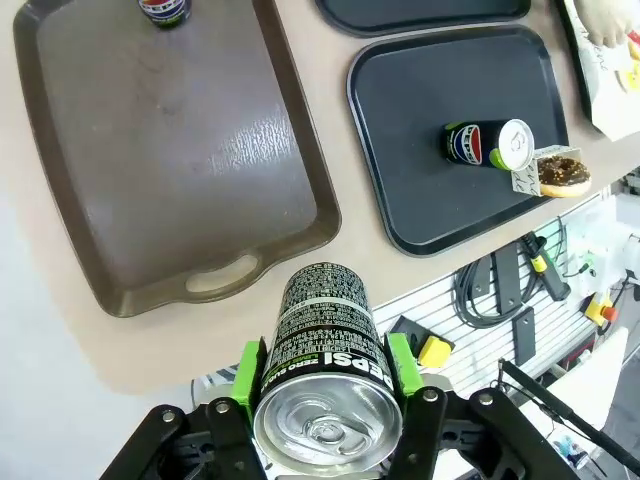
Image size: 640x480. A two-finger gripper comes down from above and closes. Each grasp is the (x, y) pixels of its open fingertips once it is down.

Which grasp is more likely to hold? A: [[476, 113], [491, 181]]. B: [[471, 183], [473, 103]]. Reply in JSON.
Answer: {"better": "A", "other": "slips"}

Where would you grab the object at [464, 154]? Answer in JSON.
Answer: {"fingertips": [[497, 177], [498, 109]]}

